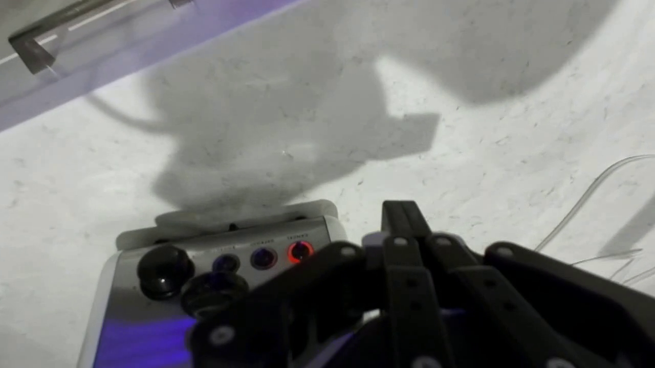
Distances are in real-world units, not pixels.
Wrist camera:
Measured point to point, point 611,160 and point 498,88 are 15.6cm apart.
Of the pair point 498,88 and point 102,112, the one farther out is point 498,88.
From the viewpoint of this photo, point 183,309 is 18.6cm away.
A straight line from point 402,29 to point 183,309 would be 18.1cm long.
In this photo, of point 452,174 and point 28,225, the one closer to the camera is point 28,225.
